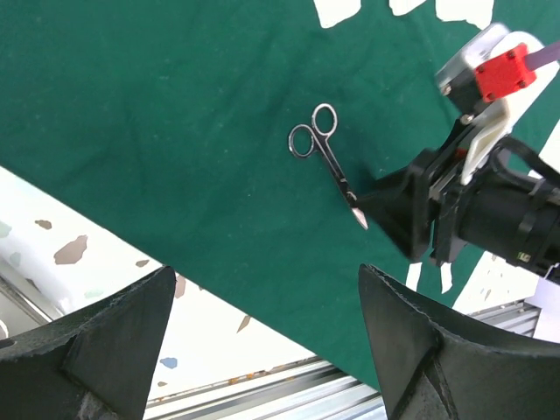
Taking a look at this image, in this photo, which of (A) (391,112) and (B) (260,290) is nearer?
(B) (260,290)

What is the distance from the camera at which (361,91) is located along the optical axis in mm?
302

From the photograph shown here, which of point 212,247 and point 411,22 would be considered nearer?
point 212,247

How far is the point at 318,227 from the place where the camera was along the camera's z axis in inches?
12.22

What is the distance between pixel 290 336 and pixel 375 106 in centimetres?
23.0

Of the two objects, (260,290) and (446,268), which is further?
(446,268)

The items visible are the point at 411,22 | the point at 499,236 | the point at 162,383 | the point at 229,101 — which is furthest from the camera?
the point at 411,22

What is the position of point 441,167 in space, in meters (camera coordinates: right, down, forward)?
(0.096, -0.028, 0.210)

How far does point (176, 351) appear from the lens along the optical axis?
0.260 meters

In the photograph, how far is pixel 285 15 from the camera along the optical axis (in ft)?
0.806

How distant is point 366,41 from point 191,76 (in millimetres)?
161

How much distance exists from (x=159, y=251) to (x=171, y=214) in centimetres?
2.7

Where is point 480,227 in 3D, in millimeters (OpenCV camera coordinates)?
(126, 9, 218)

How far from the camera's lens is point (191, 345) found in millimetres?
266

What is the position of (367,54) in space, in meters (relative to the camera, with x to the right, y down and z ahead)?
(0.071, -0.138, 0.296)

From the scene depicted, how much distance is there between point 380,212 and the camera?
29.7 cm

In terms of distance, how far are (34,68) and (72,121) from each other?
0.029m

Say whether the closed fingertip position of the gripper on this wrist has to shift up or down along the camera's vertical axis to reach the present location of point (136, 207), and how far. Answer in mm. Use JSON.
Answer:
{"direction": "up", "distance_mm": 28}

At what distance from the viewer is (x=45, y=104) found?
18.1 cm

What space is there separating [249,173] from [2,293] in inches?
6.54

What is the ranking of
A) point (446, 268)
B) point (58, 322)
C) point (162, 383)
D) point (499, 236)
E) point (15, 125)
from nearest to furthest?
point (58, 322), point (15, 125), point (499, 236), point (162, 383), point (446, 268)

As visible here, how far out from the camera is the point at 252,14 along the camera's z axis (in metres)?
0.232

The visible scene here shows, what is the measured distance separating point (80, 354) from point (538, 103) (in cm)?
62.7

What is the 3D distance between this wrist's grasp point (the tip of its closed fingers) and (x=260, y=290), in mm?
147

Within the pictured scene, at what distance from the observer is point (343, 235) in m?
0.330

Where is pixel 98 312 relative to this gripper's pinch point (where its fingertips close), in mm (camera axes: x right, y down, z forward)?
(-43, 3, -56)

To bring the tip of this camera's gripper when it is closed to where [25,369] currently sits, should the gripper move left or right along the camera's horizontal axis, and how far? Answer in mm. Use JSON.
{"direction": "left", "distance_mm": 38}
